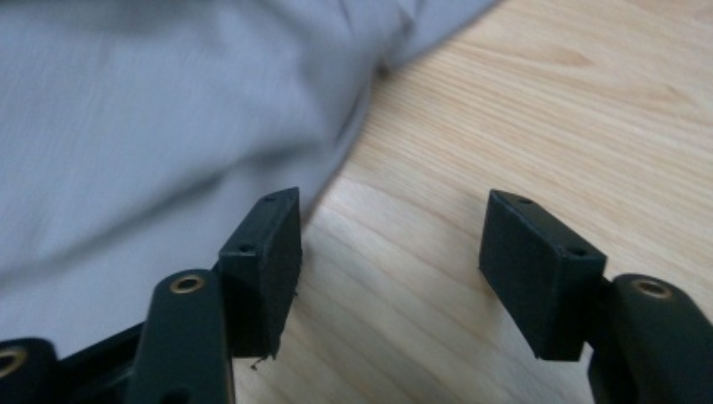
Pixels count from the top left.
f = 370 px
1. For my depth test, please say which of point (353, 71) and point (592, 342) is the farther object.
point (353, 71)
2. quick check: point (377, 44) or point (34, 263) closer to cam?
point (34, 263)
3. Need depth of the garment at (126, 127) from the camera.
13 cm
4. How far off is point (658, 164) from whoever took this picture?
12 cm
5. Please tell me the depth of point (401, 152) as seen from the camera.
13 cm
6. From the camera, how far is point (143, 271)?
11 cm
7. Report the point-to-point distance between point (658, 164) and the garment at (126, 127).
19 cm
